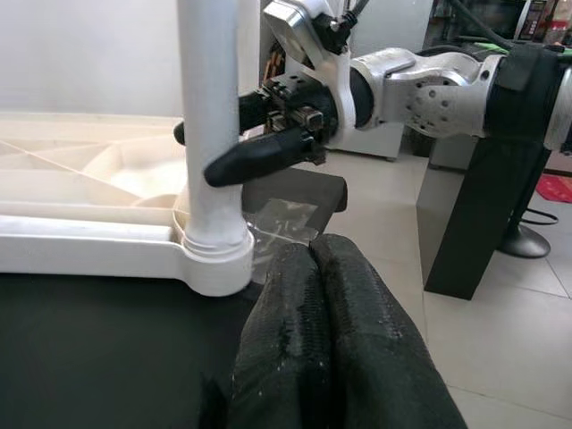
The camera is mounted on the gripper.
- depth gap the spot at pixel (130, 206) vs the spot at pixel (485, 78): 10.2 centimeters
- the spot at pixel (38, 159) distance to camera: 43.2 centimeters
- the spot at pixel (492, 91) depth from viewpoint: 25.1 centimeters
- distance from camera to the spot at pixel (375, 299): 6.6 centimeters
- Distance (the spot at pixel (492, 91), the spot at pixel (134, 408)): 31.5 centimeters
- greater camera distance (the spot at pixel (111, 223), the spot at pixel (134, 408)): the spot at pixel (111, 223)
